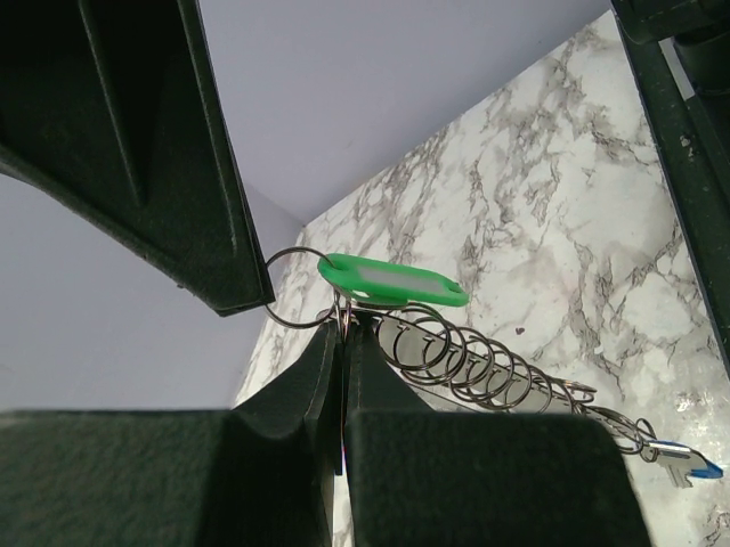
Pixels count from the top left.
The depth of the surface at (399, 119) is 802 millimetres.
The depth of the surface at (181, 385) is 751 millimetres.
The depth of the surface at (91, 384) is 659 millimetres.
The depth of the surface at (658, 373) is 295 millimetres.
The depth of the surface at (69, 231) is 704 millimetres.
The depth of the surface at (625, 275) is 353 millimetres.
